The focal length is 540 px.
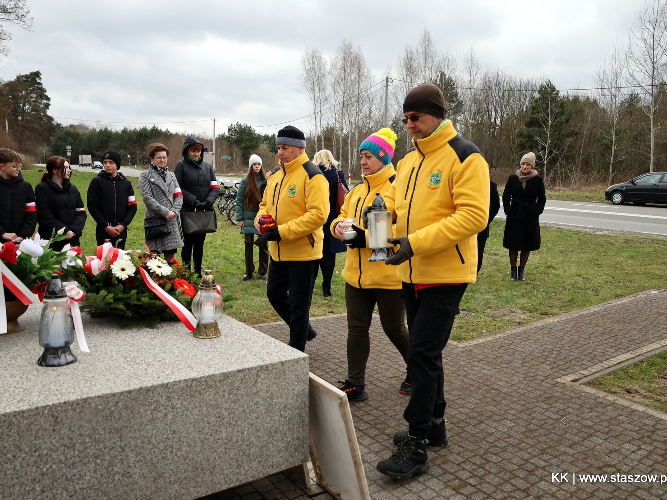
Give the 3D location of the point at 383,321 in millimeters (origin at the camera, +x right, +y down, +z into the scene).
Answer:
(379, 540, 4131)

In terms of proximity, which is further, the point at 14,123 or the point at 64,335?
the point at 14,123

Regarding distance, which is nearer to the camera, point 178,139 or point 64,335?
point 64,335

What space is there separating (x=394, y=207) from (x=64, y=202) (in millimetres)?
5433

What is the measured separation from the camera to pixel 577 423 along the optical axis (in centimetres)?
381

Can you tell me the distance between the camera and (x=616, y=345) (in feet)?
18.4

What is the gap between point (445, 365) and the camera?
4.98 meters

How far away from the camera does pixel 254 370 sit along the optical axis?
256cm

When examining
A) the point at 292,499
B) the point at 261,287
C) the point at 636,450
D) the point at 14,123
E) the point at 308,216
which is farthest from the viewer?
the point at 14,123

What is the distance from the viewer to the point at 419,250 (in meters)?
3.00

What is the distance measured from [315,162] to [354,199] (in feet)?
9.20

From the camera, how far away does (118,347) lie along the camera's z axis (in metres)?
2.78

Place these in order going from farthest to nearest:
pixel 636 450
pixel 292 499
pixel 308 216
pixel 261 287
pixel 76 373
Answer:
pixel 261 287 > pixel 308 216 > pixel 636 450 > pixel 292 499 > pixel 76 373

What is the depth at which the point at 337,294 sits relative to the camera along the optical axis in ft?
26.1

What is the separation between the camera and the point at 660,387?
452 cm

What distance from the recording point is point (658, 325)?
6.36 meters

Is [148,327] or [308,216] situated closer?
[148,327]

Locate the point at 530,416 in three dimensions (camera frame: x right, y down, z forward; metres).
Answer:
(1.41, 1.19, 3.92)

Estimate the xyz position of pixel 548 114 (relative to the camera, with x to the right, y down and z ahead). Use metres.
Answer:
(15.29, -9.67, 39.01)

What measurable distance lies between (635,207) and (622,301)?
57.6 feet

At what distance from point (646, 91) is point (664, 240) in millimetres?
25410

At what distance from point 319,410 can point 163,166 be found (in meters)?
5.63

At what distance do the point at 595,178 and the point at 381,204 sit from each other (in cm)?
3860
